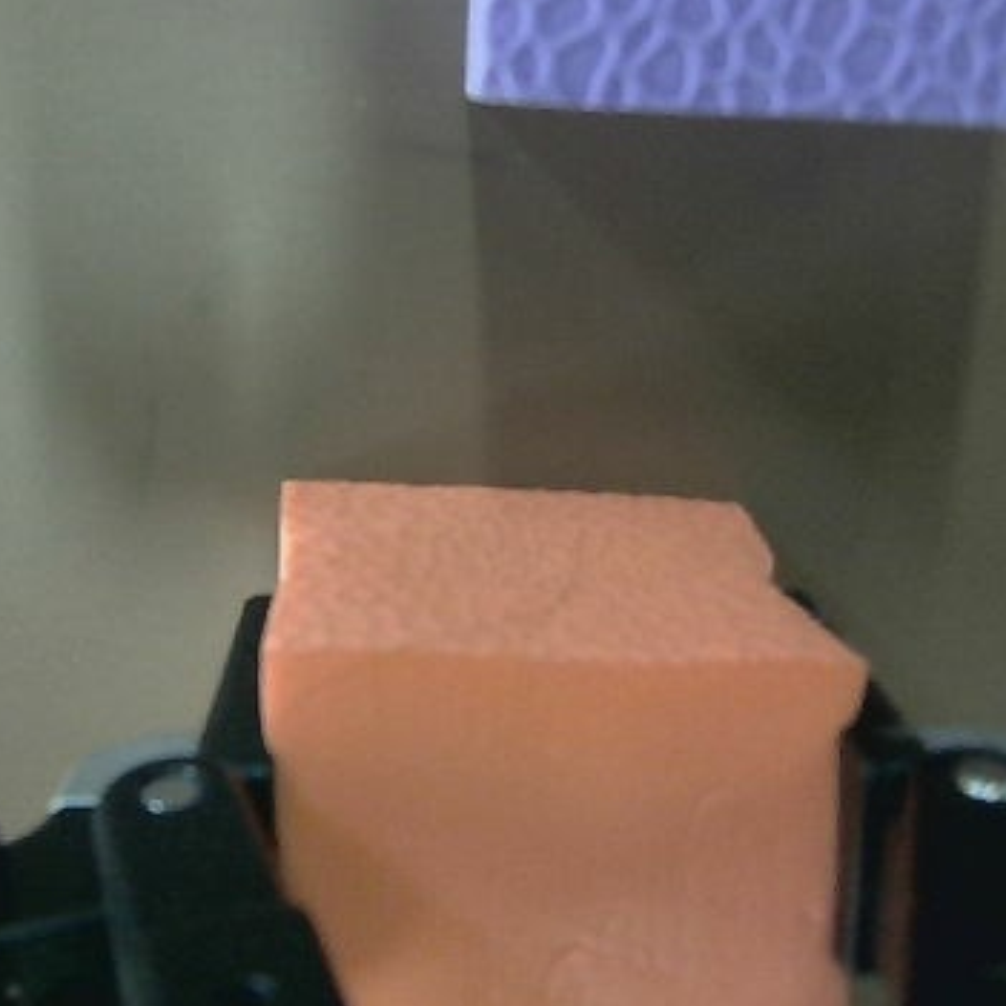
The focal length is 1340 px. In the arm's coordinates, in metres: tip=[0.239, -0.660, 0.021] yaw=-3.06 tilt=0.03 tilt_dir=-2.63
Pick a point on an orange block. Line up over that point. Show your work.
Orange block: pixel (557, 715)
Spot straight below the gripper: (532, 662)
Gap right in the picture ≈ -0.001 m
Gap up in the picture ≈ 0.013 m (measured parallel to the ground, though from here the point appears below the landing spot)
Picture right, in the arm's axes = (cos(yaw), sin(yaw)) = (cos(-3.06), sin(-3.06)) = (-0.997, -0.082)
Picture up, in the arm's axes = (-sin(yaw), cos(yaw)) = (0.082, -0.997)
Move = gap right × picture right + gap up × picture up = -0.001 × (-0.997, -0.082) + 0.013 × (0.082, -0.997) = (0.002, -0.013) m
Goal = tip + move = (0.239, -0.660) + (0.002, -0.013) = (0.241, -0.673) m
Length of the move = √(0.002² + (-0.013)²) = 0.013 m
Lined up to begin with (within 0.02 m)? 0.013 < 0.02, so yes
